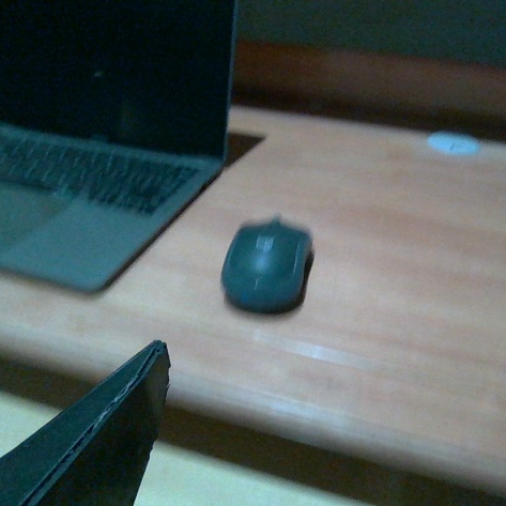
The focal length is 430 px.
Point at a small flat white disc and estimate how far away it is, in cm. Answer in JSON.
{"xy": [454, 142], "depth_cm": 60.8}
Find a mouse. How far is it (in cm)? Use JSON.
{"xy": [269, 269], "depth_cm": 29.1}
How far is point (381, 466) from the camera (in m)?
0.219
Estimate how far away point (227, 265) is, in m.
0.302
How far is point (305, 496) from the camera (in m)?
0.213
